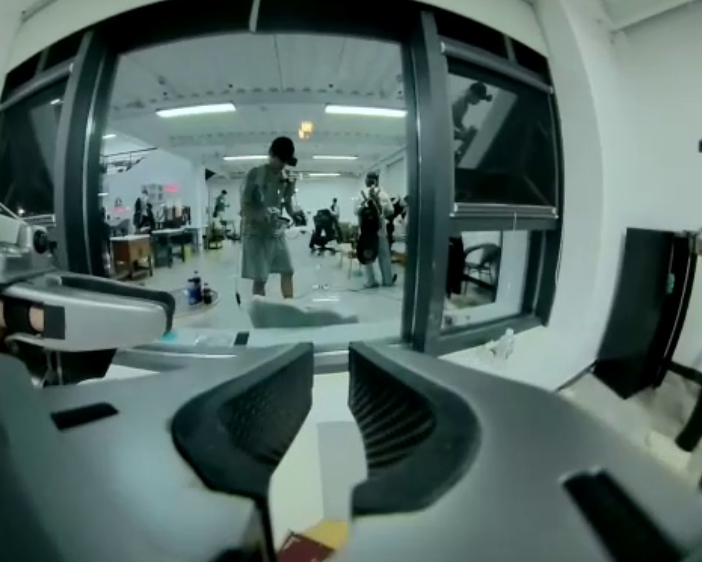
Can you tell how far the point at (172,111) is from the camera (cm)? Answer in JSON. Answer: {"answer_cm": 196.5}
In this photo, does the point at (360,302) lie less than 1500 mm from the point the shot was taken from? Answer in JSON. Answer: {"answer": false}
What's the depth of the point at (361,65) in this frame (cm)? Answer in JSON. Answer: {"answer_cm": 197.2}
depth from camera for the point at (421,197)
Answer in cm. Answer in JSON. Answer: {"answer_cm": 94.3}
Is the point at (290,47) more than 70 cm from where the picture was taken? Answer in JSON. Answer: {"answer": true}
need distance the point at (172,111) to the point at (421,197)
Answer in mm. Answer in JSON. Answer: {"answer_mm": 3421}
